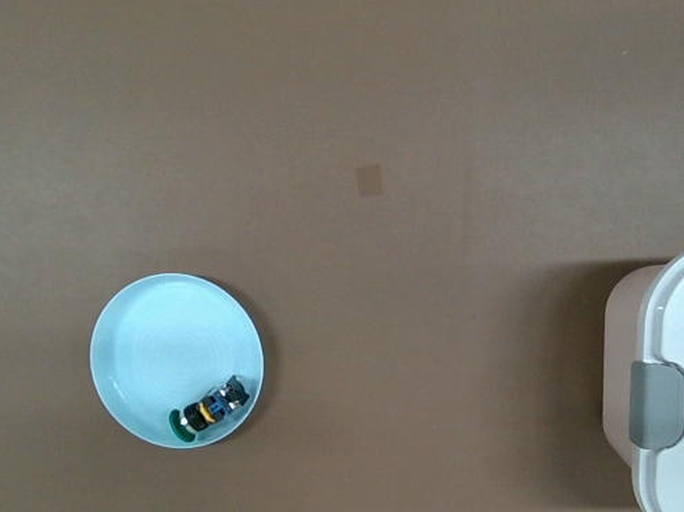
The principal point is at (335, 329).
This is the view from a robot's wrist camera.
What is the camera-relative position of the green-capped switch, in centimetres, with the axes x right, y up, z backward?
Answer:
(-12.6, -7.8, -53.9)
